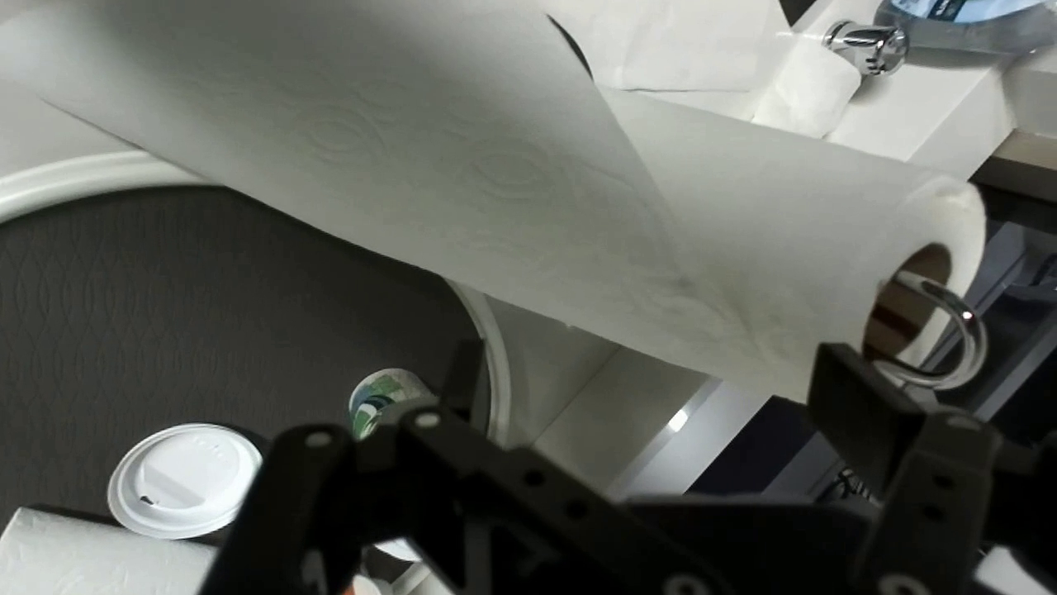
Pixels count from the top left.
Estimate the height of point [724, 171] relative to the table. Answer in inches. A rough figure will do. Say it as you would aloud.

ten inches

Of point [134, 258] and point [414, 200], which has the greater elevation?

point [414, 200]

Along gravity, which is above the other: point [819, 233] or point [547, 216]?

point [819, 233]

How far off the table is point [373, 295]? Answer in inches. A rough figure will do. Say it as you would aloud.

zero inches

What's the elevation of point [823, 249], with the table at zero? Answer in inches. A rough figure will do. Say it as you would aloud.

eleven inches

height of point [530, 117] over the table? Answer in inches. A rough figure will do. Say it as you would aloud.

eight inches

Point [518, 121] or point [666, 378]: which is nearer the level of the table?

point [666, 378]

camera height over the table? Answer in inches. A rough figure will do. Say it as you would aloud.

sixteen inches

